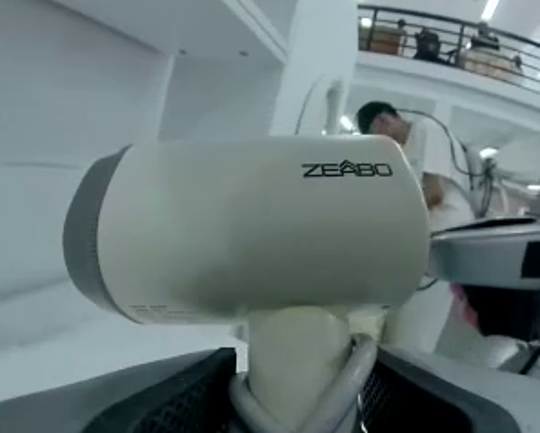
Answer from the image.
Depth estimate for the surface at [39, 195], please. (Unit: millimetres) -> 352
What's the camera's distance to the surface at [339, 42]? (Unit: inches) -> 54.4
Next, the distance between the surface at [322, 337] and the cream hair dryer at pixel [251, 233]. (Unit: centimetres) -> 3.7
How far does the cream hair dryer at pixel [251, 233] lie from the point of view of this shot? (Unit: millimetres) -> 77
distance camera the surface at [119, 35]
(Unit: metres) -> 0.377
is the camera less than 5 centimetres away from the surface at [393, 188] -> No.
